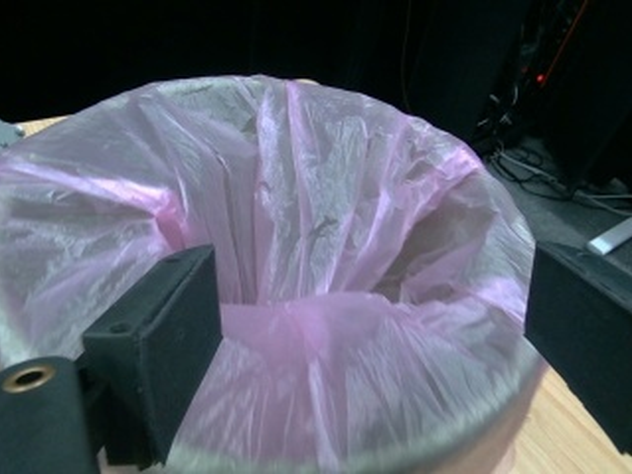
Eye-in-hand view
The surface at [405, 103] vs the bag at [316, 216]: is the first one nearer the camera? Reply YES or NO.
NO
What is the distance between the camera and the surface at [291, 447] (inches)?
4.3
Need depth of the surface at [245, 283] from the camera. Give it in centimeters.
21.4
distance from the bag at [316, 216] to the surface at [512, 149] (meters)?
2.013
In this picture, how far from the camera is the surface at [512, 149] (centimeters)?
195.1
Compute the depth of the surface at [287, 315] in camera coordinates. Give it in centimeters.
15.1
